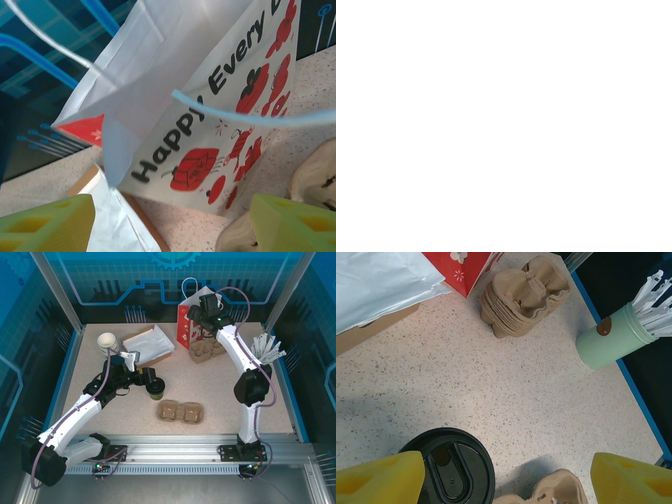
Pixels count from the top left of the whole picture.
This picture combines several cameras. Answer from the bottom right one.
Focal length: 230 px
**Question:** Does the end effector need a leftward or rightward shift to align with the black lid at (451, 478)?
**Answer:** Left

**Question:** 3 in forward along the gripper axis — would that still leave it short of the black lid at (451, 478)?
**Answer:** No

**Question:** Please report the up or down distance, in the wrist camera image, between the gripper's pointing line and the black lid at (451, 478). (in inches)
**Answer:** Down: 2.9 in

